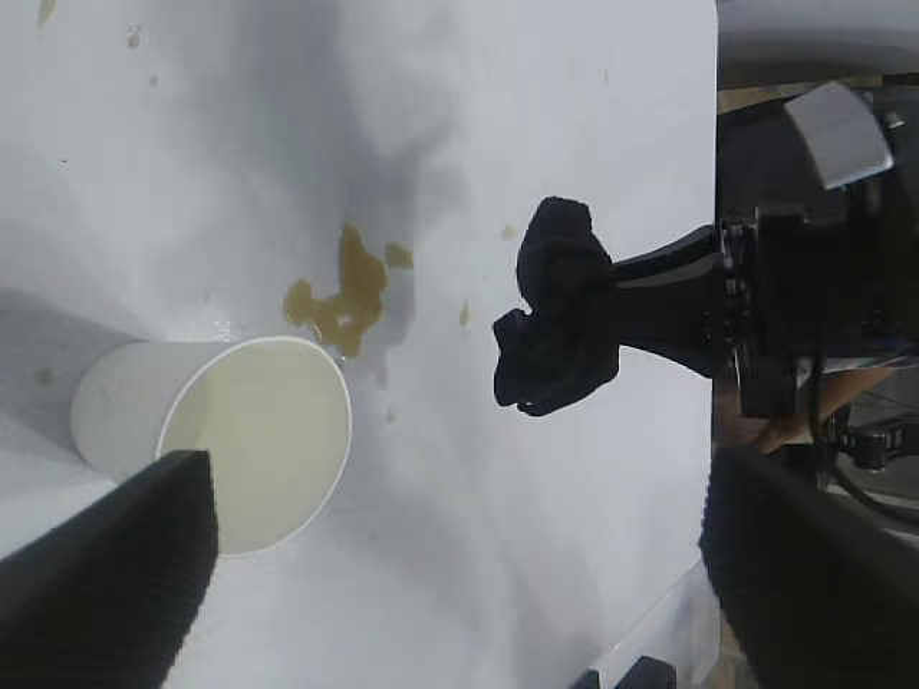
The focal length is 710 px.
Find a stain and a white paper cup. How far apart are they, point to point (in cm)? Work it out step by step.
Stain: at (339, 319), depth: about 35.3 cm
White paper cup: at (263, 402), depth: about 27.4 cm
Difference across the image: about 3.6 cm
Depth difference = 35.3 - 27.4 = 7.9 cm
Distance = sqrt(difference across the image^2 + depth difference^2) = sqrt(3.6^2 + 7.9^2) = 8.7 cm
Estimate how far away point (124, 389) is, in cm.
22.9
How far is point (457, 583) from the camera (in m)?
0.449
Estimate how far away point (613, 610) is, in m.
0.641
